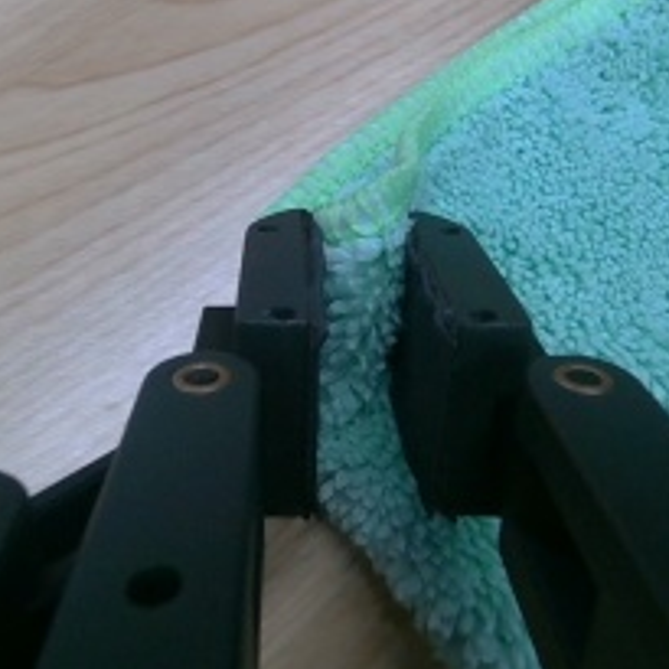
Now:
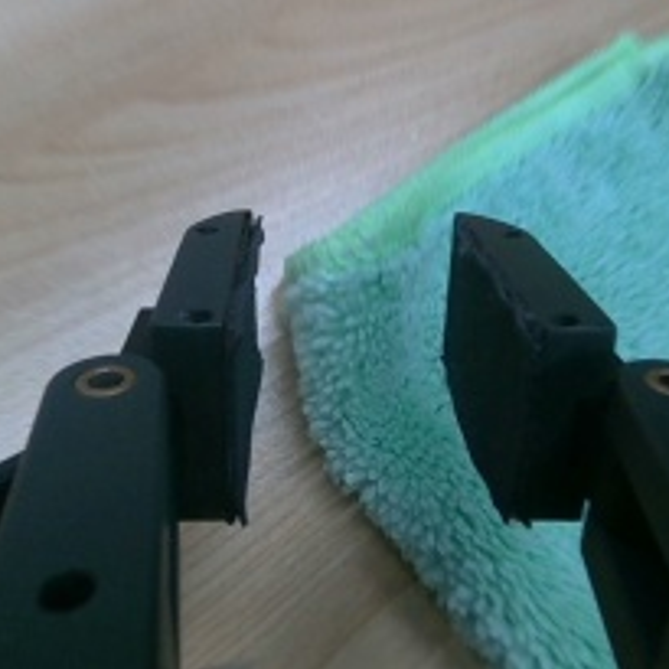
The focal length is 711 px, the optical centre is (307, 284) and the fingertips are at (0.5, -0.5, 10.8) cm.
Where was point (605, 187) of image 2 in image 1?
[636, 107]
